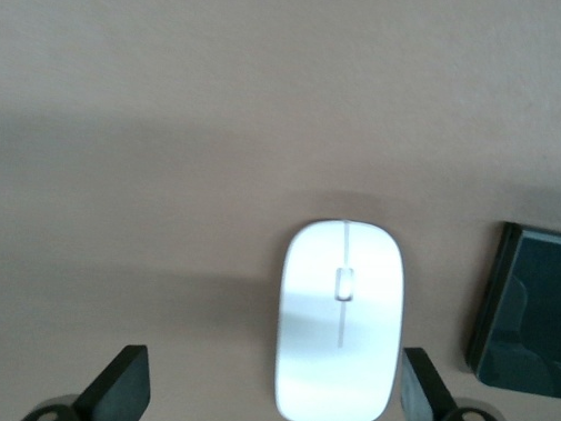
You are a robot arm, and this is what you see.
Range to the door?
I don't see a door.
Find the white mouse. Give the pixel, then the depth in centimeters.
<339, 324>, 19.4 centimetres
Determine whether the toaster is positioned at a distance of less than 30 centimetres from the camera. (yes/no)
I can't tell, because I don't see any toaster.
